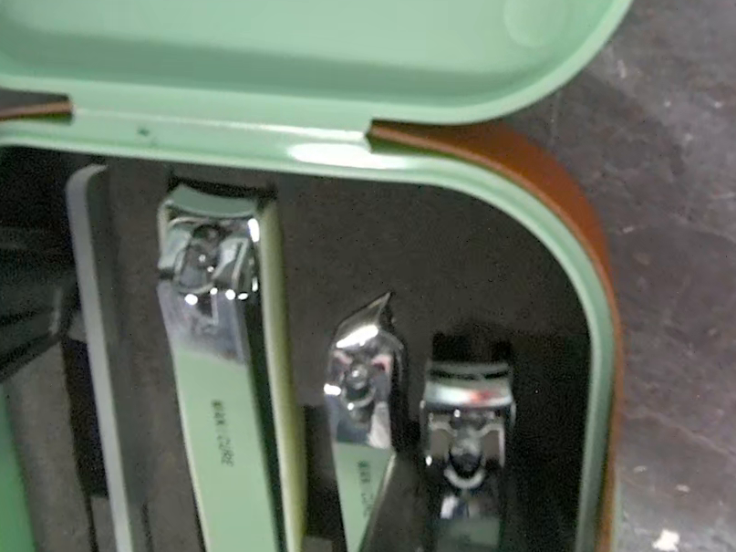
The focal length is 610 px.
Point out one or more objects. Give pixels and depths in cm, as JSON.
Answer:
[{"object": "file", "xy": [111, 378], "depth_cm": 11.5}, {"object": "small clipper", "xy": [466, 425], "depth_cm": 9.1}, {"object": "black insert", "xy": [442, 267], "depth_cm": 9.4}, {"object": "large clipper", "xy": [229, 378], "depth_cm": 10.6}, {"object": "slanted clipper", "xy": [364, 369], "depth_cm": 9.9}]

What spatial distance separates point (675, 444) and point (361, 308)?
0.059 meters

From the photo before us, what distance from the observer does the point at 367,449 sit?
10.4 cm

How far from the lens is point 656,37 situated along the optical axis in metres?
0.079

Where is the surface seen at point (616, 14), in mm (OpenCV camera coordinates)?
(31, -31, 70)

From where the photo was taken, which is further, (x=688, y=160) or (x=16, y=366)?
(x=16, y=366)

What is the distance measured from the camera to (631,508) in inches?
4.46

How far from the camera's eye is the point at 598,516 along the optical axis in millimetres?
95

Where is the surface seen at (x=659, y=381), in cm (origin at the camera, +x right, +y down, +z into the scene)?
(4.9, 1.6, 10.1)

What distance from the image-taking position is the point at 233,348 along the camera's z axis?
0.103m

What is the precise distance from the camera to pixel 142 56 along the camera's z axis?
0.301ft

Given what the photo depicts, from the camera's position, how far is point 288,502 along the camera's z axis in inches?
4.58

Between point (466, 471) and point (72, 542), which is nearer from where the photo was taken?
point (466, 471)

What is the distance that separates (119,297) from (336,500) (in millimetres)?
48

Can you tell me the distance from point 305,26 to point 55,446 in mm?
87

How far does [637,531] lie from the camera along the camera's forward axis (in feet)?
0.376

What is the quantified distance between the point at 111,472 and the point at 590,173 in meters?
0.096

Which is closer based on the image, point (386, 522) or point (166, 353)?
point (386, 522)
